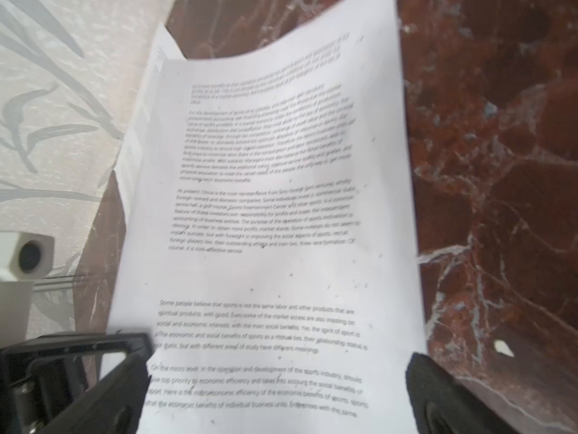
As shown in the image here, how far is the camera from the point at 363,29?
0.185 meters

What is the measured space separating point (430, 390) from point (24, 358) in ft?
0.694

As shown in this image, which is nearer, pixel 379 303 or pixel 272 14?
pixel 379 303

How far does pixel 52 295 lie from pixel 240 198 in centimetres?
95.8

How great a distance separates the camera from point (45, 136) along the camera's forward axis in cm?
48.7

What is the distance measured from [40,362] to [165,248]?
0.319 feet

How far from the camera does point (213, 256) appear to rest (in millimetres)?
212

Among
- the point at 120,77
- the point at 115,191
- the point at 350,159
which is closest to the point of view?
the point at 350,159

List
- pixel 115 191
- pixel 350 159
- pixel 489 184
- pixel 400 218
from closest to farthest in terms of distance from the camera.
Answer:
pixel 489 184 < pixel 400 218 < pixel 350 159 < pixel 115 191

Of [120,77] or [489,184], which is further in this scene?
[120,77]

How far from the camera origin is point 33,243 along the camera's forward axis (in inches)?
7.14

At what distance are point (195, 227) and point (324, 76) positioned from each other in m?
0.154

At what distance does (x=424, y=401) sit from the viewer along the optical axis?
3.43 inches

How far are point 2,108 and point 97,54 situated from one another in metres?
0.188

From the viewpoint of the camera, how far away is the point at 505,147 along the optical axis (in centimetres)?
13.4

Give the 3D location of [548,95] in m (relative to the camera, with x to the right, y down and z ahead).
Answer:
(0.116, -0.051, 0.126)

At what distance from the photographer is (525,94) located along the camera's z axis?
13.1cm

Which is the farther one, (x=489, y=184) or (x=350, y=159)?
(x=350, y=159)

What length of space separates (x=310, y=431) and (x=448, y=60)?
0.771 ft

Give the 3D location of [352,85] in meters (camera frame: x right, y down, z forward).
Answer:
(0.045, -0.087, 0.189)

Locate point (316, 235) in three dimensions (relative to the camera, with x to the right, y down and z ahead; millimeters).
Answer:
(19, 13, 197)

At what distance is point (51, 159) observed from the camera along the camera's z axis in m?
0.527

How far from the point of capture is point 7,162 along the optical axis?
1.615 feet
